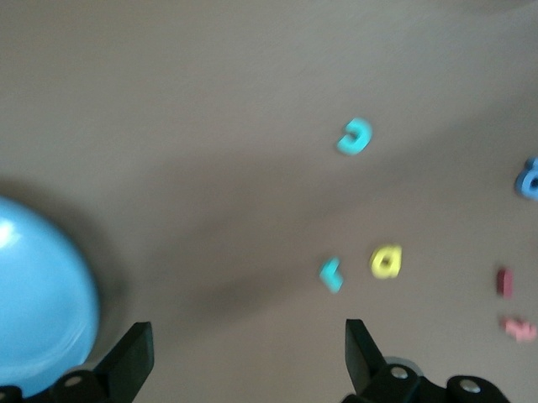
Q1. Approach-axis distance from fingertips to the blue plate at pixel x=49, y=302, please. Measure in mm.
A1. 119

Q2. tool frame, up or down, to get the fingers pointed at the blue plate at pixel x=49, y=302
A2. down

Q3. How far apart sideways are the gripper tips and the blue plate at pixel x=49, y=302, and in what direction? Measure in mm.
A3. left by 187

